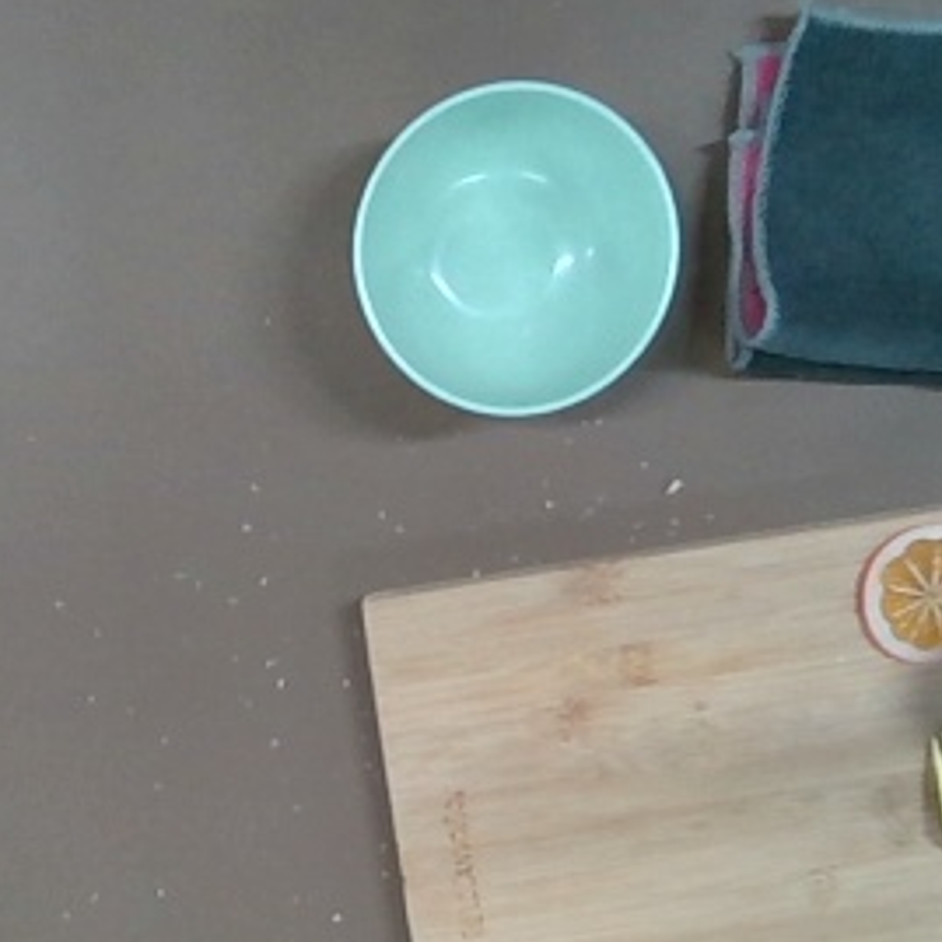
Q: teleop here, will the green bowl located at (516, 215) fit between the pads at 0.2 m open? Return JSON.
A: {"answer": true}
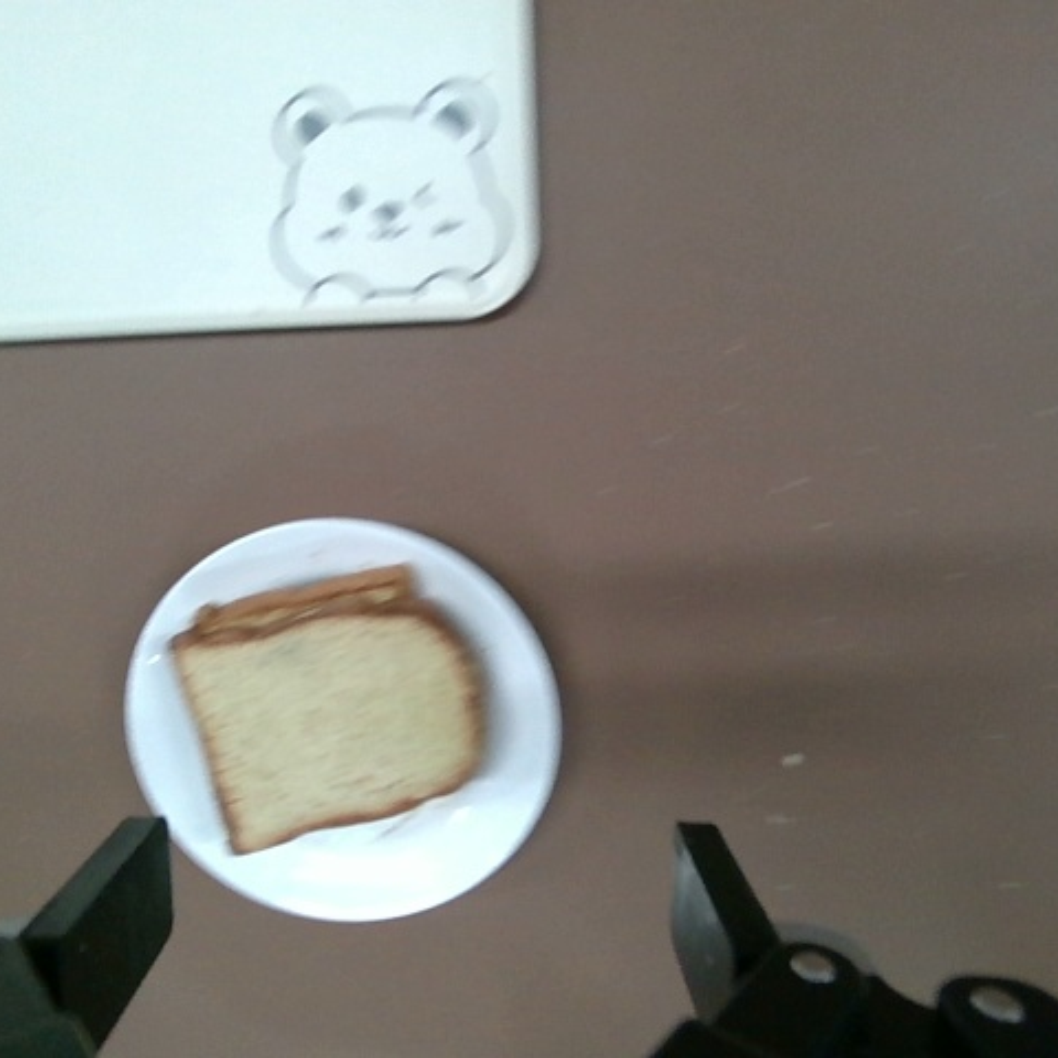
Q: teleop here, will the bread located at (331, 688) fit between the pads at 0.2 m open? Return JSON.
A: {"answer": true}
